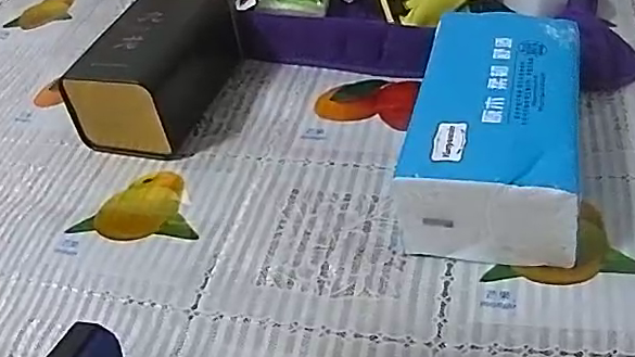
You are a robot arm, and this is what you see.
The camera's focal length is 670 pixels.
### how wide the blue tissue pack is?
8.4cm

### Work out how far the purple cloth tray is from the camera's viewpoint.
46.8cm

